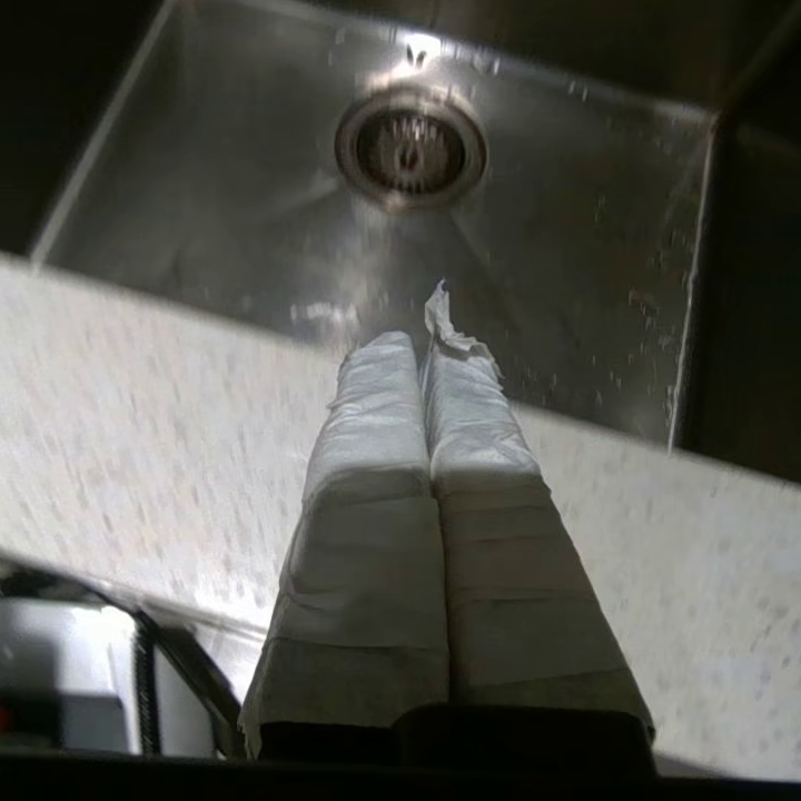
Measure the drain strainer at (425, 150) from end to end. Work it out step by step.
True span: about 11.8 cm
Edges: (336, 150), (484, 150)
Apparent span = 484 - 336 = 148 px
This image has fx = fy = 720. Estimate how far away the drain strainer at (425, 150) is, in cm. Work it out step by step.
Distance from the camera = focal length * true span / apparent span = 720 * 11.8 / 148 = 57.4 cm
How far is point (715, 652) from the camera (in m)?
0.23
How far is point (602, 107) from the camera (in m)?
0.59
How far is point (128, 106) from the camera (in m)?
0.58
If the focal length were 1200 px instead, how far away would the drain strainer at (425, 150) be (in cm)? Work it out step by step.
Distance from the camera = focal length * true span / apparent span = 1200 * 11.8 / 148 = 95.7 cm
